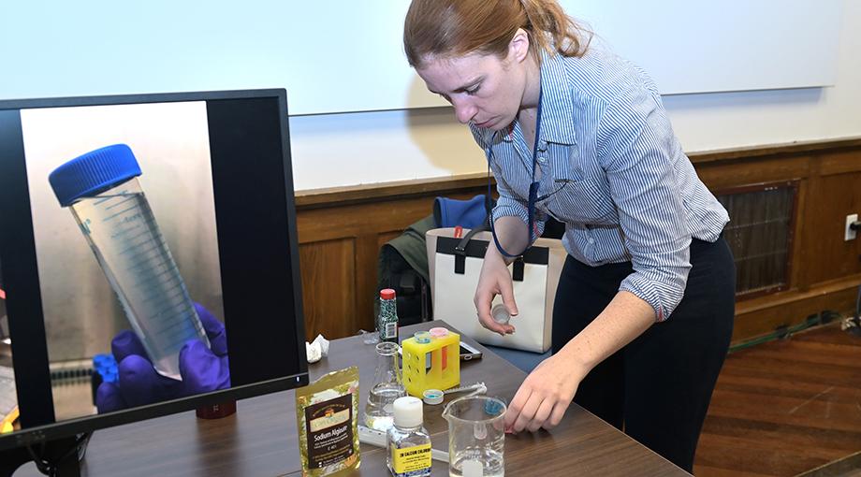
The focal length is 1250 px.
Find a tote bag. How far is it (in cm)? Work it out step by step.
Location: (465, 281)
Opposite edges: (428, 263), (551, 308)
Span in the image = √((551 - 428)² + (308 - 263)²) = 131 px
Physical span ≈ 31.8 cm
Depth = focal length · physical span / span in the image = 1250 · 31.8 / 131 = 303.4 cm
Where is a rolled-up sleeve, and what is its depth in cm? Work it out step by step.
Location: (646, 198)
Opposite edges: (629, 92), (666, 318)
Span in the image = √((666 - 629)² + (318 - 92)²) = 229 px
Physical span ≈ 35.4 cm
Depth = focal length · physical span / span in the image = 1250 · 35.4 / 229 = 193.2 cm
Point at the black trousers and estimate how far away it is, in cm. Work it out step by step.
Location: (658, 354)
Opposite edges: (654, 450), (693, 240)
Span in the image = √((693 - 654)² + (450 - 240)²) = 214 px
Physical span ≈ 36.7 cm
Depth = focal length · physical span / span in the image = 1250 · 36.7 / 214 = 214.4 cm
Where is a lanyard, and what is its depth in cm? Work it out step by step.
Location: (532, 189)
Opposite edges: (511, 256), (541, 88)
Span in the image = √((541 - 511)² + (256 - 88)²) = 171 px
Physical span ≈ 28.8 cm
Depth = focal length · physical span / span in the image = 1250 · 28.8 / 171 = 210.5 cm
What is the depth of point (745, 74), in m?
3.967
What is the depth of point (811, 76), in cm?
414.0
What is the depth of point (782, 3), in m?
3.985
